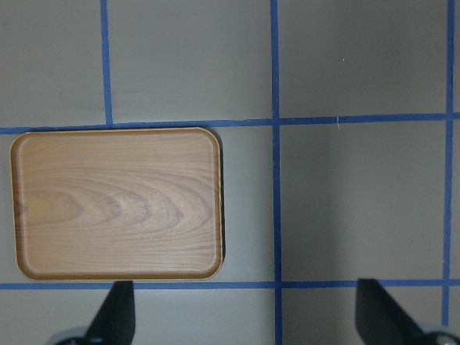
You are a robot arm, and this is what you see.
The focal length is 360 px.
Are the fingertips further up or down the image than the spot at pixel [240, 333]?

up

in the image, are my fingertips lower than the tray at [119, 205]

yes

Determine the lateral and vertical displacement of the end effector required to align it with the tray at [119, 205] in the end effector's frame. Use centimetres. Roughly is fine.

15 to the left; 5 down

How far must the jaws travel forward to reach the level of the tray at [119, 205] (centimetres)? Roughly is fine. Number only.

37

